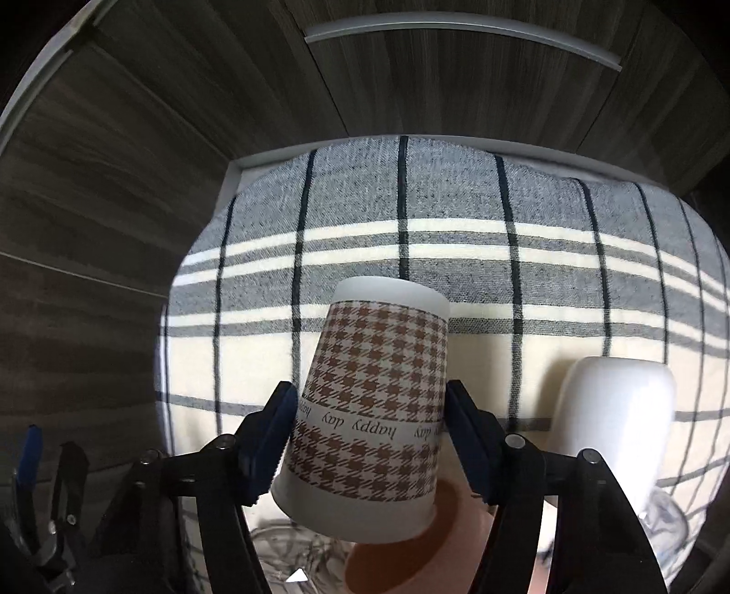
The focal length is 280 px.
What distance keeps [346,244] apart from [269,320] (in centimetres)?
6.5

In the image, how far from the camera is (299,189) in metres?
0.173

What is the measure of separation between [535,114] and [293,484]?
0.710 metres

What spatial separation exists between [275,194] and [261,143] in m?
0.647

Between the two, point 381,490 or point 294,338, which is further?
point 294,338

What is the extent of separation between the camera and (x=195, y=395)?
170mm

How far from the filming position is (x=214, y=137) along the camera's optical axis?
1.909ft

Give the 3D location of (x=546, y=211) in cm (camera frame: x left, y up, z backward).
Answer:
(-10.6, 6.1, -13.7)

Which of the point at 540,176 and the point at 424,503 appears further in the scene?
the point at 540,176

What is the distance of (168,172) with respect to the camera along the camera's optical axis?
19.18 inches

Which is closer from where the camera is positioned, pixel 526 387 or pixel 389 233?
pixel 526 387

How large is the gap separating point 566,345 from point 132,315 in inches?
27.77

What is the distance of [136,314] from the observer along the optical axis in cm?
46.3

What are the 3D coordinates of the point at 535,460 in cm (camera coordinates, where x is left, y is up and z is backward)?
(-4.8, -4.2, -6.3)

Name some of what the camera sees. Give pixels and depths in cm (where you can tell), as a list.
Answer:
- wooden cabinet fronts (186, 111): 45.2 cm
- pink cup (411, 548)
- plaid cloth (525, 256): 13.7 cm
- white cup (616, 411)

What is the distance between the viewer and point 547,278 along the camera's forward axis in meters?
0.133

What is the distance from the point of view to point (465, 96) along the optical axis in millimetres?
426

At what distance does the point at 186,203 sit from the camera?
0.578 metres
